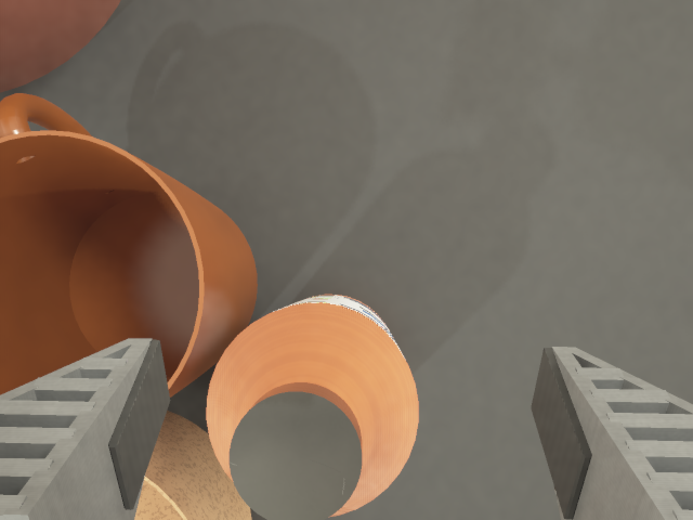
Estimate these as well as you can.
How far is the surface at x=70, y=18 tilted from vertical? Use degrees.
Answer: approximately 14 degrees
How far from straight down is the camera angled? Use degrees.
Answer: approximately 2 degrees
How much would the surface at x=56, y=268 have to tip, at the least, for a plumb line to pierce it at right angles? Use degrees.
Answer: approximately 88 degrees
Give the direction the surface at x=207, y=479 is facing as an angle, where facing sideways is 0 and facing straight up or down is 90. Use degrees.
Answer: approximately 1 degree
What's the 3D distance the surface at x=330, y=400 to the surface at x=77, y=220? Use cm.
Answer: approximately 20.3 centimetres
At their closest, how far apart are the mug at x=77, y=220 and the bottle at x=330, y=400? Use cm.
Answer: approximately 0.8 centimetres
